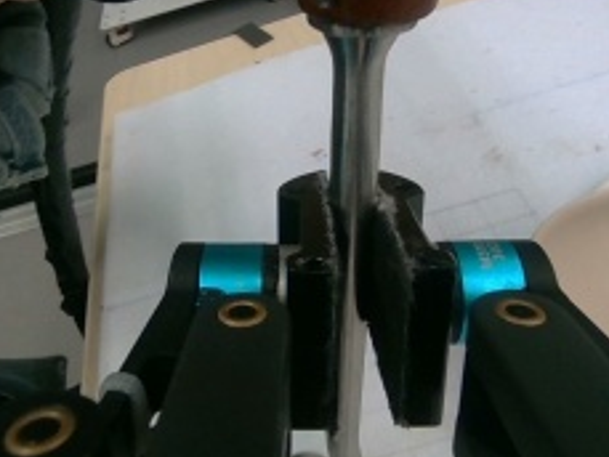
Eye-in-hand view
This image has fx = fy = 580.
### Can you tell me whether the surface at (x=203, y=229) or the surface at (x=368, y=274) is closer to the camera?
The surface at (x=368, y=274)

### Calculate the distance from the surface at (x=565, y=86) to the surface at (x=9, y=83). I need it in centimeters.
32.0 cm

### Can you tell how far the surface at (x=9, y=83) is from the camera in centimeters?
20.3 cm

